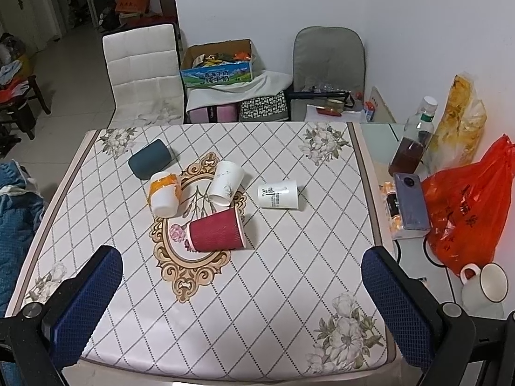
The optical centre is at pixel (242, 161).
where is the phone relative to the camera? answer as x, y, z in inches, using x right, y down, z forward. [15.3, 3.2, 22.6]
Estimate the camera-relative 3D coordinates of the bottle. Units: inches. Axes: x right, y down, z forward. [16.6, -2.2, 24.6]
